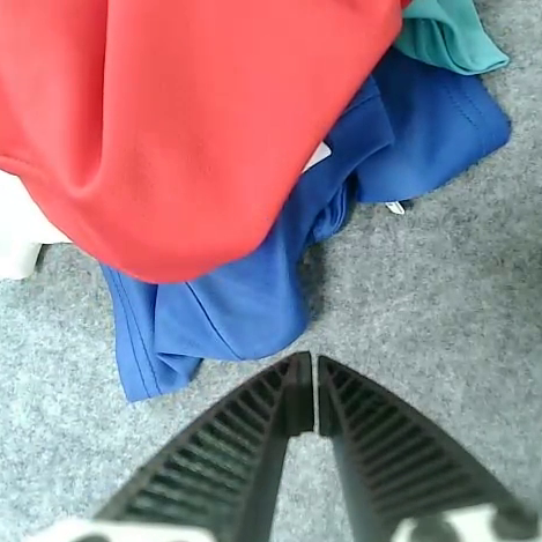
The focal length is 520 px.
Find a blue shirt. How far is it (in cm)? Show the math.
Location: (252, 289)
Opposite edges: (117, 364), (484, 89)
Size in pixels = √((484 - 117)² + (364 - 89)²) = 459 px
Physical size ≈ 21.7 cm
Distance from the camera = focal length · physical size / size in pixels = 520 · 21.7 / 459 = 24.6 cm
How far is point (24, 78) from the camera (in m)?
0.132
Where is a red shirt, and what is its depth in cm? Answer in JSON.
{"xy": [170, 117], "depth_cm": 13.0}
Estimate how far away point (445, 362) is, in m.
0.238
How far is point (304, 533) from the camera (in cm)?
24.5
